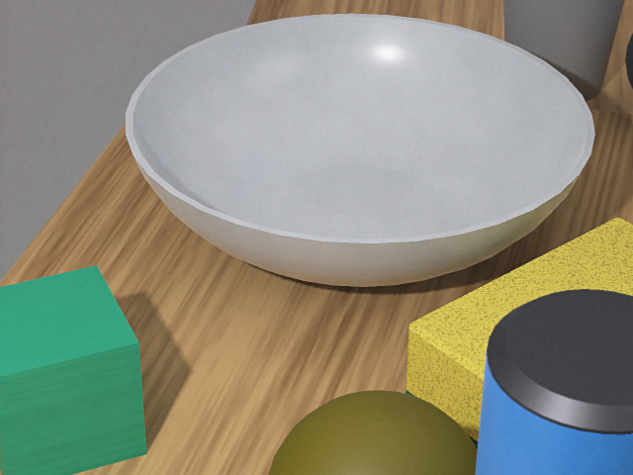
Operator: For this image, determine the depth of the spot at pixel x=304, y=87. Tell me briefly.
Robot: Relative to the camera, the spot at pixel x=304, y=87 sits at a depth of 27.5in.
Operator: Estimate depth: the bowl at x=359, y=144. Tell me briefly.
Robot: Measured from the camera, the bowl at x=359, y=144 is 27.3in away.
Operator: I need the actual distance from the bowl at x=359, y=144 to the spot at pixel x=242, y=56, not the on-screen one. Tell me briefly.
Robot: The bowl at x=359, y=144 and the spot at pixel x=242, y=56 sit about 2.6in from each other.
